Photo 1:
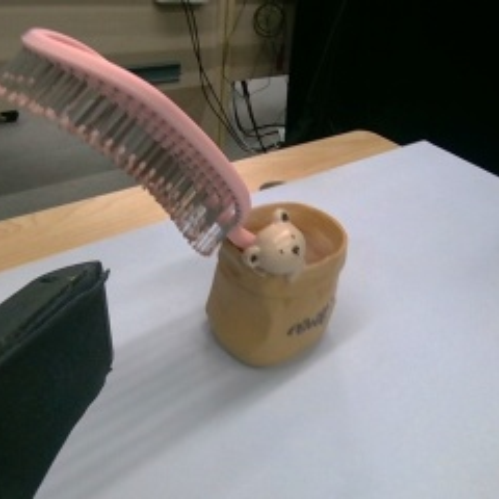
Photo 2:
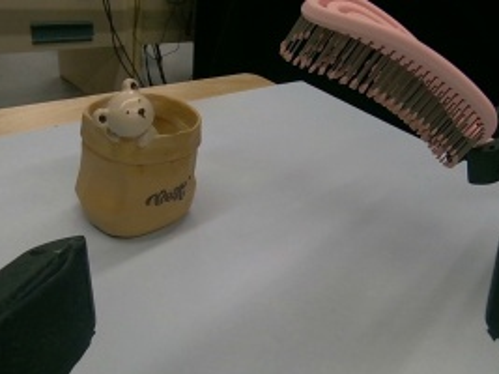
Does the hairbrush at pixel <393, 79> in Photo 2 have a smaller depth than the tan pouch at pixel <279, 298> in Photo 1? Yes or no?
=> Yes.
